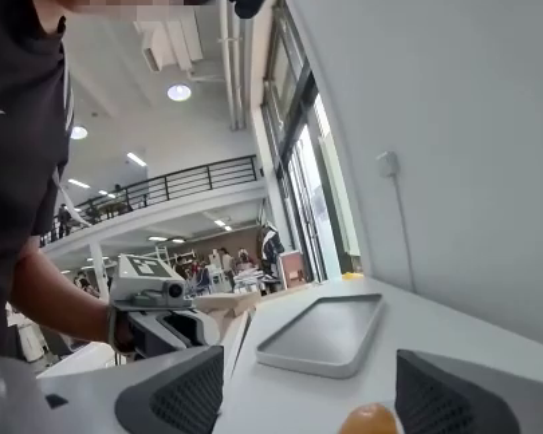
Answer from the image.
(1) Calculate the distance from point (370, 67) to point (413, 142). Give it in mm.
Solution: 336 millimetres
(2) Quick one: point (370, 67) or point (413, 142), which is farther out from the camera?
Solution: point (370, 67)
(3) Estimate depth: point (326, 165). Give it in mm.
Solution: 1938 millimetres
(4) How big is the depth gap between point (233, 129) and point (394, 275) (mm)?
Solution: 4127 millimetres
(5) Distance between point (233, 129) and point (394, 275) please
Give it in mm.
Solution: 4972 millimetres
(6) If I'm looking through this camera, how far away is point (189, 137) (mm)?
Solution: 4822 millimetres
